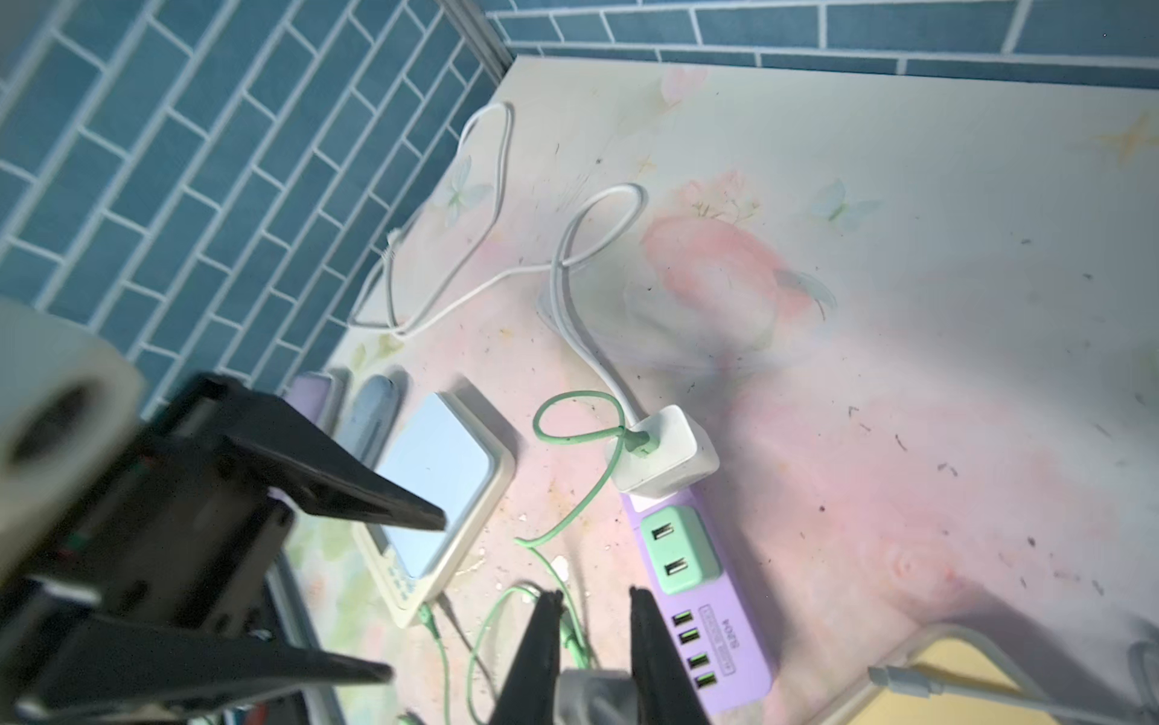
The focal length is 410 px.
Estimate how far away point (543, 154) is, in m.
0.515
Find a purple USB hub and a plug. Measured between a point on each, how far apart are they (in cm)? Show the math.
Purple USB hub: pixel (730, 643), depth ≈ 23.7 cm
Plug: pixel (654, 474), depth ≈ 23.1 cm
Gap across the image ≈ 10.3 cm
Depth gap = 23.7 − 23.1 = 0.6 cm
Total distance = √(gap across the image² + depth gap²) = √(10.3² + 0.6²) = 10.3 cm
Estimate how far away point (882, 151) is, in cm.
31.6
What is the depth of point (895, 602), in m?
0.230
